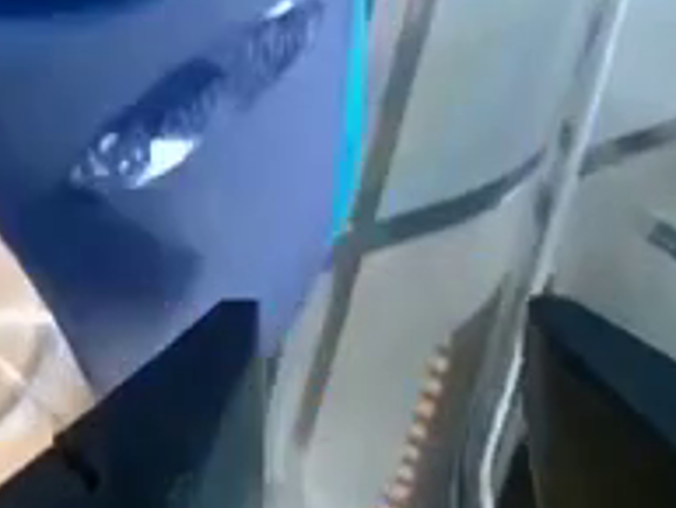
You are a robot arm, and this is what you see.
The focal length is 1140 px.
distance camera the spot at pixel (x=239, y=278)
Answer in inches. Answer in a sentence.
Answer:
Along the camera's viewing axis, the spot at pixel (x=239, y=278) is 5.4 inches out.
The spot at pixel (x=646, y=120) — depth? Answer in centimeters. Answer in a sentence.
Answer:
From the viewpoint of this photo, the spot at pixel (x=646, y=120) is 258.9 centimeters away.
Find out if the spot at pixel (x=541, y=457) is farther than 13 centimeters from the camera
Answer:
no
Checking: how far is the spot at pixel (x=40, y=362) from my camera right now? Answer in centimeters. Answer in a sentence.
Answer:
The depth of the spot at pixel (x=40, y=362) is 21.4 centimeters.
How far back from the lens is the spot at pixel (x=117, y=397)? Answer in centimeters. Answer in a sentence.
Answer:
The depth of the spot at pixel (x=117, y=397) is 8.2 centimeters.
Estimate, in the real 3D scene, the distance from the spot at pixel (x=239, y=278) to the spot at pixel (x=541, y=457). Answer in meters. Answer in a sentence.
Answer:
The spot at pixel (x=239, y=278) and the spot at pixel (x=541, y=457) are 0.049 meters apart.
